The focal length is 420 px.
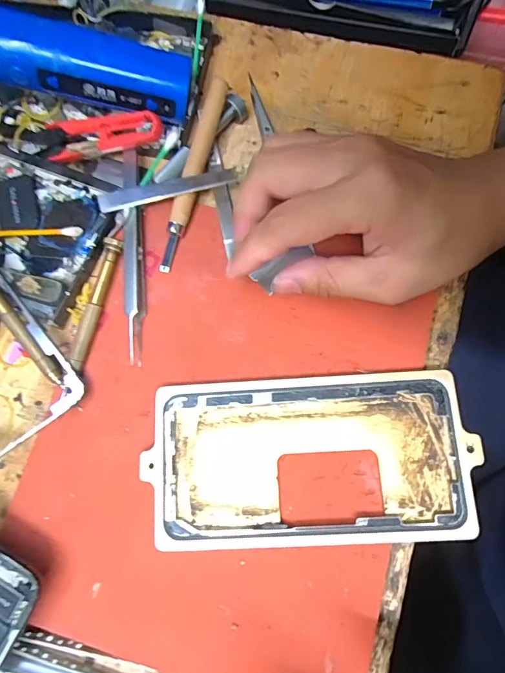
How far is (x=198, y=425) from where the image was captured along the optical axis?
9.34 inches

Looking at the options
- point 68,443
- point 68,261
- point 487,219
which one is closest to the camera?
point 487,219

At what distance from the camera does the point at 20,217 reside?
0.272 meters

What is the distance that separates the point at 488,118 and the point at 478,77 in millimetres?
33

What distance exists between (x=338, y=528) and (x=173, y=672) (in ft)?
0.359

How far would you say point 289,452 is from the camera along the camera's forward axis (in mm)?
231

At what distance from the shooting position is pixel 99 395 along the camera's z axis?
248 mm

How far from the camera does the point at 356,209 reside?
194 millimetres

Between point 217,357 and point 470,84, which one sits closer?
point 217,357

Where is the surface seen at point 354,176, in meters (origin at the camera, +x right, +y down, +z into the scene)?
(0.046, -0.073, 0.192)

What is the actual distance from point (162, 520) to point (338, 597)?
9.8 cm

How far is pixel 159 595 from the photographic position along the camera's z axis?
221 mm

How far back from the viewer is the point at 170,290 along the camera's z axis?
0.853 ft

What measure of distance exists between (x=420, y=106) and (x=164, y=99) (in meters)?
0.170

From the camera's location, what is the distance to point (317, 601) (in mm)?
215

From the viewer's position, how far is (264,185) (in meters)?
0.215

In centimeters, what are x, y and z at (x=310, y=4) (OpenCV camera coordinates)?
(4.1, -23.6, 30.0)

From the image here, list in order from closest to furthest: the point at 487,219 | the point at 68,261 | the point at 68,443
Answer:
the point at 487,219 → the point at 68,443 → the point at 68,261

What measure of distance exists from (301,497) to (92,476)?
117 mm

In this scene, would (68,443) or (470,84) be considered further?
(470,84)

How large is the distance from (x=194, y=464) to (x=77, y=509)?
69mm

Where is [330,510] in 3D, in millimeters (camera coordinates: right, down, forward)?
(42, 93, 225)
